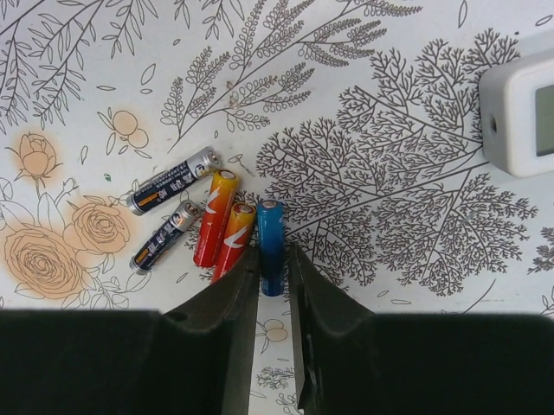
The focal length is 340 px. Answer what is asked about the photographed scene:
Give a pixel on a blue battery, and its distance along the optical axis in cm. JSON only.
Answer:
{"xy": [270, 237], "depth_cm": 13.8}

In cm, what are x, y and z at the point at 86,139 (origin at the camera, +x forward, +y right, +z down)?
(13.8, -7.8, -2.9)

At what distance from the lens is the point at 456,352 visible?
32 mm

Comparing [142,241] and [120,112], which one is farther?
[142,241]

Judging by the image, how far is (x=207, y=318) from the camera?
7.4 centimetres

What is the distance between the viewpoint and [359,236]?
0.145 metres

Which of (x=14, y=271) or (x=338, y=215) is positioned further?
(x=14, y=271)

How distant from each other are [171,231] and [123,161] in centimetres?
3.5

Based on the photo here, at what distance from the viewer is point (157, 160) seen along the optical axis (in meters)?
0.139

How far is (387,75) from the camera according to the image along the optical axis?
0.389 ft

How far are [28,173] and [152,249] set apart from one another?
0.210 feet

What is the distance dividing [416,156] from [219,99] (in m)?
0.078

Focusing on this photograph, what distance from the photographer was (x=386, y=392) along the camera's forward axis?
0.115 ft

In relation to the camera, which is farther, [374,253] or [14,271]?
[14,271]

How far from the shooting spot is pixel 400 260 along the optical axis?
148 millimetres

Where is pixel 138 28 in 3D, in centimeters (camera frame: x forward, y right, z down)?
(11.9, -4.9, -6.5)

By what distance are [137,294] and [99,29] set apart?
0.385ft

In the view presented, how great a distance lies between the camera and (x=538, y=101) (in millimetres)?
101
